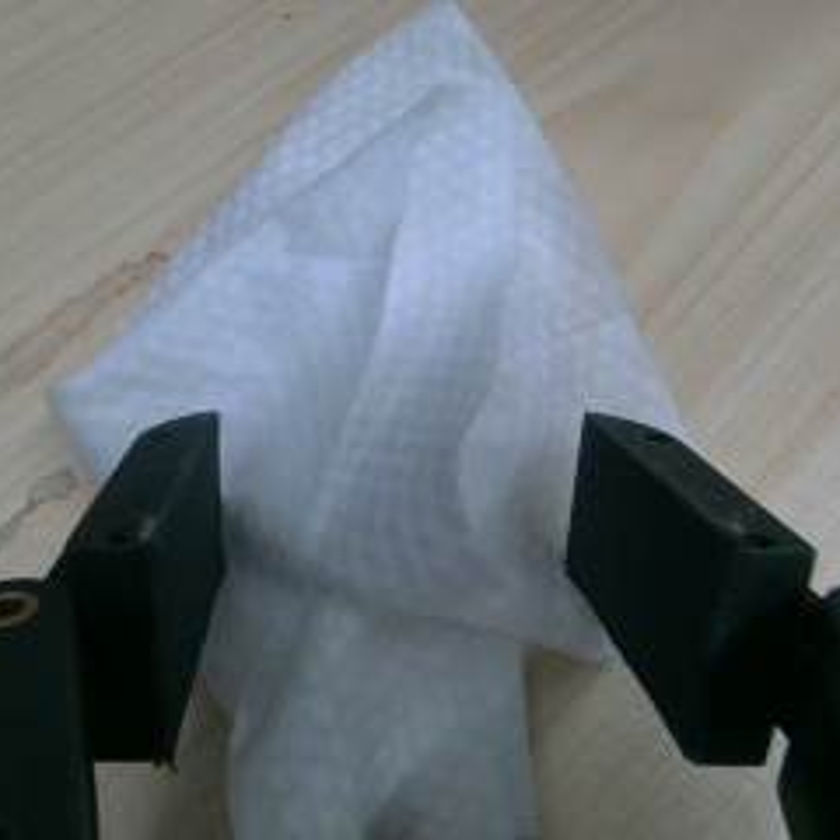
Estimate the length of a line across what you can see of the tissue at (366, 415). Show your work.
Physical size: about 9.1 cm
Edge pixels: (256, 161), (530, 793)
Size in the image = sqrt((530 - 256)^2 + (793 - 161)^2) = 689 px
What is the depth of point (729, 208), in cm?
13.3
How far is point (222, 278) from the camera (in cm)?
9.9
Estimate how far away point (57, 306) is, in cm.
13.3
